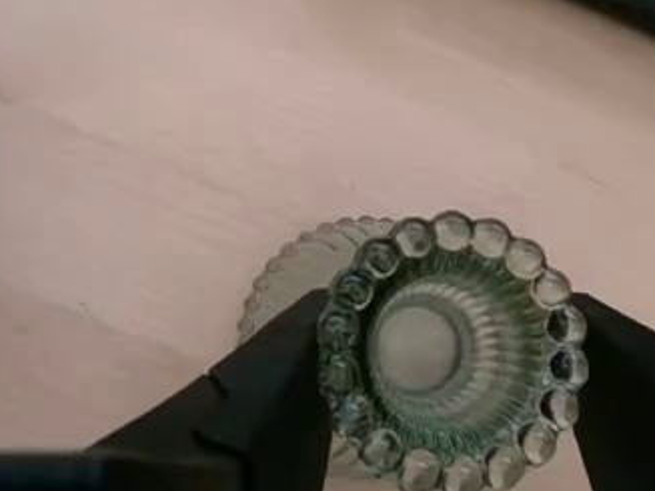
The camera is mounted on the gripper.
At what distance from the camera does the spot at (x=115, y=391) appear, in meters? Leave out the unit.
0.186
Is the spot at (x=1, y=255) out past 0.4 meters from the camera?
no
Given the spot at (x=513, y=273) and the spot at (x=287, y=163), return the one closer to the camera.
spot at (x=513, y=273)
I want to know how far the spot at (x=625, y=253) is from the camera. I need it in meters. Leave out the unit.
0.198
need distance the spot at (x=625, y=253) to the spot at (x=1, y=255)
I need it in meters. Leave out the unit.
0.184
